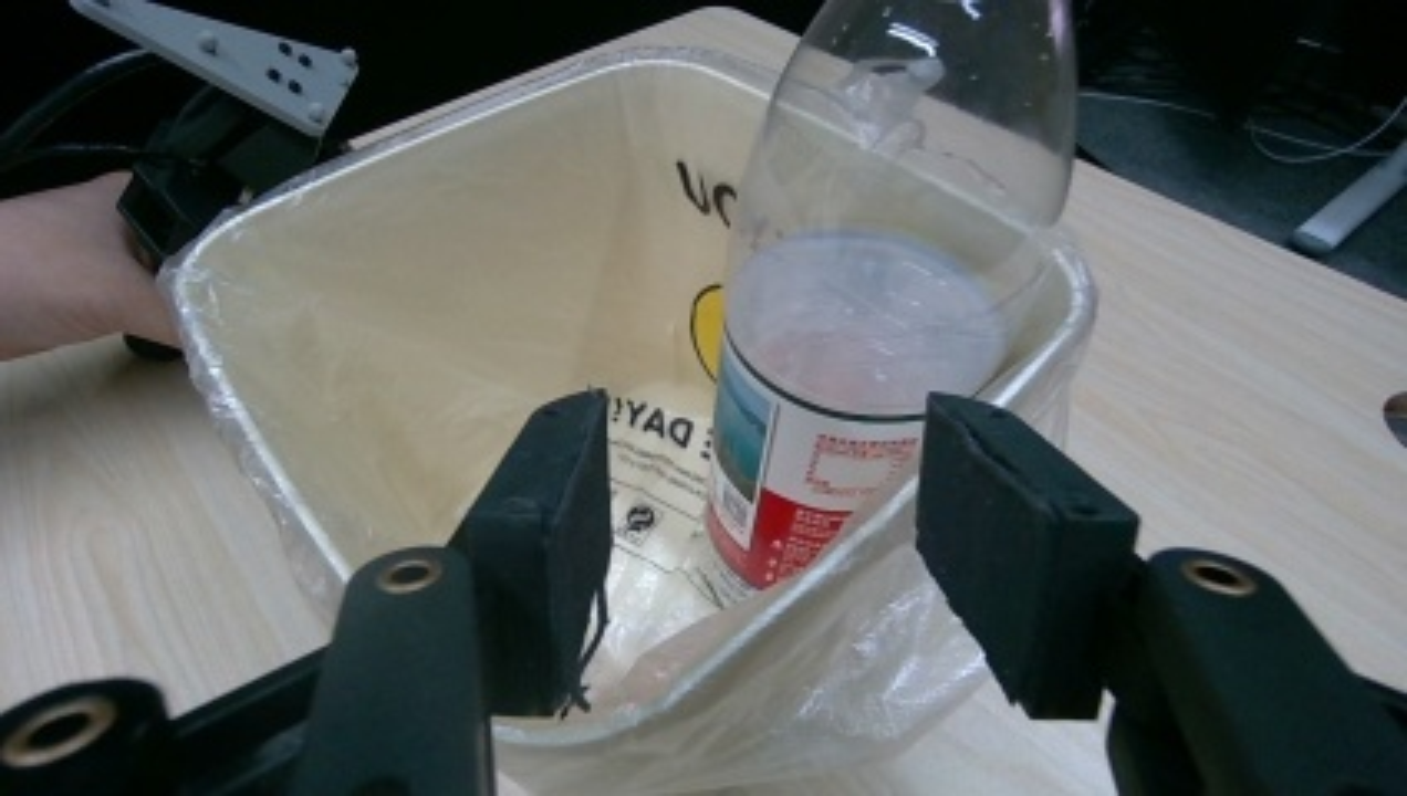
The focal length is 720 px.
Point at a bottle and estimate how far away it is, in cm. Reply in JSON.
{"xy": [907, 180], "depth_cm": 12.4}
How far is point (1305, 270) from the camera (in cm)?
37.7
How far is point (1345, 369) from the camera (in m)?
0.332
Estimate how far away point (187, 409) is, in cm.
31.6
